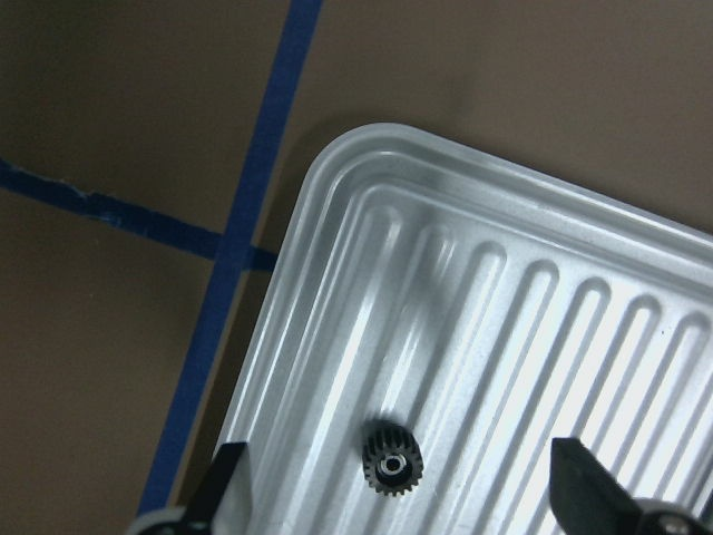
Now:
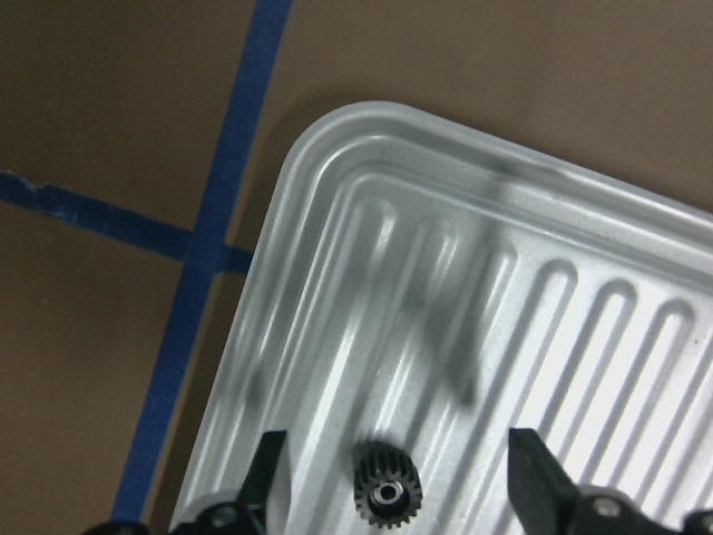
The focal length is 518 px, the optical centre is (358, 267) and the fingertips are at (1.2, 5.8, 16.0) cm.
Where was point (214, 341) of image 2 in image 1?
[239, 332]
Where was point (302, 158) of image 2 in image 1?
[322, 171]
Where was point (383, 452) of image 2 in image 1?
[389, 430]
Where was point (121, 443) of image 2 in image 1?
[156, 422]
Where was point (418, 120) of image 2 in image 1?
[421, 140]
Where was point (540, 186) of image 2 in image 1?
[527, 196]
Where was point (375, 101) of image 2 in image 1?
[385, 123]
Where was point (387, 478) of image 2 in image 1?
[392, 451]
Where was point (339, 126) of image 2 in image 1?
[353, 144]
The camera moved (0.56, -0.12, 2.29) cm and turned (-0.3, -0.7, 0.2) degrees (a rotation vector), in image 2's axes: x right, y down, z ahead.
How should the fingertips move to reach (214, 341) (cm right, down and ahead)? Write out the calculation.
Match in image 1: (239, 332)
Lens distortion: small
With the camera's turn undone = (239, 332) rotated by (0.3, 0.7, -0.2) degrees = (246, 329)
Shift in x = 246 - 214 = 32 px
Pixels from centre = 246 - 358 = -112 px
Depth = (focal length * move right - pixels from centre * move ahead) / shift = (518 * 0.56 - (-112) * 2.29) / 32 = (290.08 - (-256.48)) / 32 = 546.56 / 32 = 17.1 cm
Right of the camera = (x - centre x) * depth / focal length = (214 - 358) * 17.1 / 518 = -4.8 cm
Down from the camera = (y - centre y) * depth / focal length = (341 - 267) * 17.1 / 518 = 2.4 cm
Offset = (right, down, depth) - fingertips = (-4.8, 2.4, 17.1) - (1.2, 5.8, 16.0) = (-6.0, -3.4, 1.1) cm
Between the fingers? no
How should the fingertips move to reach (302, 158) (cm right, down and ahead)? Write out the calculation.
Match in image 1: (322, 171)
Lens distortion: small
With the camera's turn undone = (322, 171) rotated by (0.3, 0.7, -0.2) degrees = (328, 168)
Shift in x = 328 - 302 = 26 px
Pixels from centre = 328 - 358 = -30 px
Depth = (focal length * move right - pixels from centre * move ahead) / shift = (518 * 0.56 - (-30) * 2.29) / 26 = (290.08 - (-68.7)) / 26 = 358.78 / 26 = 13.8 cm
Right of the camera = (x - centre x) * depth / focal length = (302 - 358) * 13.8 / 518 = -1.5 cm
Down from the camera = (y - centre y) * depth / focal length = (158 - 267) * 13.8 / 518 = -2.9 cm
Offset = (right, down, depth) - fingertips = (-1.5, -2.9, 13.8) - (1.2, 5.8, 16.0) = (-2.7, -8.7, -2.2) cm
Between the fingers? no
